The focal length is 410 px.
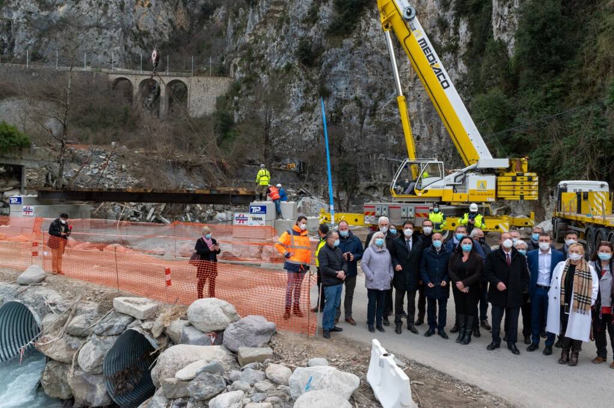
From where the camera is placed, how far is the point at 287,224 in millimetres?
12750

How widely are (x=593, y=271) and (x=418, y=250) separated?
2.17m

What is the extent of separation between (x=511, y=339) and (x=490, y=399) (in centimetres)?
159

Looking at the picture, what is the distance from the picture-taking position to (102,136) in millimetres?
38938

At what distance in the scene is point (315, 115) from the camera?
143 ft

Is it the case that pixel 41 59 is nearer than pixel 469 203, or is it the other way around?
pixel 469 203

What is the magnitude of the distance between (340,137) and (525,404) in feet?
125

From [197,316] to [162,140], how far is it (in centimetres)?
2989

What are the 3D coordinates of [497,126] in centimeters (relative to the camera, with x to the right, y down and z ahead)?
(1143, -464, 2434)

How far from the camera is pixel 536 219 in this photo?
69.6 feet

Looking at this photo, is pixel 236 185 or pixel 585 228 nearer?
pixel 585 228

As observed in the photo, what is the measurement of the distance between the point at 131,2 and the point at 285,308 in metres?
72.6

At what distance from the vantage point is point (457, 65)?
37062mm

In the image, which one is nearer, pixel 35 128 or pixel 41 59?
pixel 35 128

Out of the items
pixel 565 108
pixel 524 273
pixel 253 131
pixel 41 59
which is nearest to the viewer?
pixel 524 273

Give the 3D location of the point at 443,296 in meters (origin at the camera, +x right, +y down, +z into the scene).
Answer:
(1.98, 1.35, 5.88)

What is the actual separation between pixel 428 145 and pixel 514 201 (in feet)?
54.9

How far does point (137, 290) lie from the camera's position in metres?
8.16

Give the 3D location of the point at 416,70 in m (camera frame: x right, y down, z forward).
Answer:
(3.68, -4.50, 13.64)

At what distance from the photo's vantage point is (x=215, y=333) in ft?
19.7

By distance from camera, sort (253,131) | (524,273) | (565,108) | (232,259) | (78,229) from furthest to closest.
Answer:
(253,131), (565,108), (78,229), (232,259), (524,273)

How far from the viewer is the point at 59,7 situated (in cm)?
6238

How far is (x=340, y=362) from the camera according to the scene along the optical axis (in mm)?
5129
